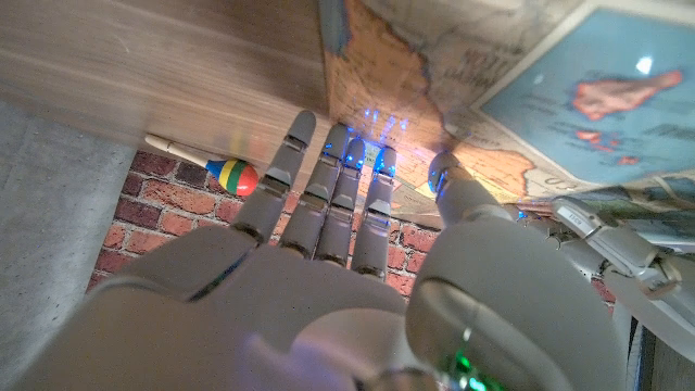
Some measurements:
### At what distance from the camera does pixel (188, 183) appear in metres?
Its depth is about 0.713 meters.

### Taking 0.2 meters as the threshold, is the maraca beyond it from the camera? If something is missing from the image, reply 'null'.
Yes.

